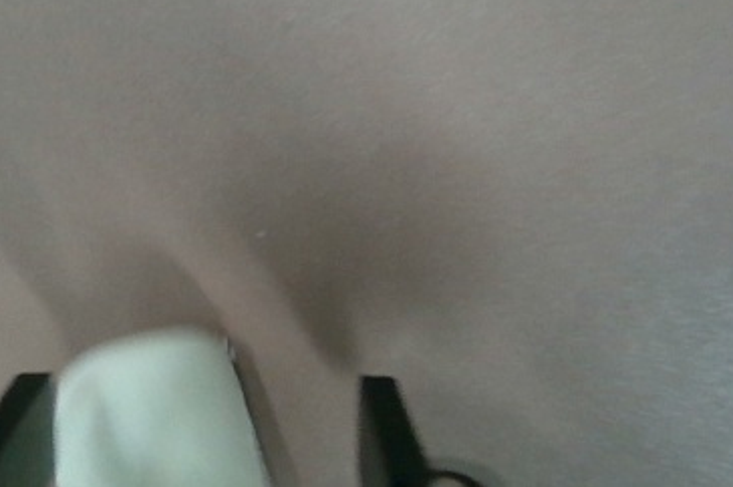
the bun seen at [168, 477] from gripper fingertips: 1.1 cm.
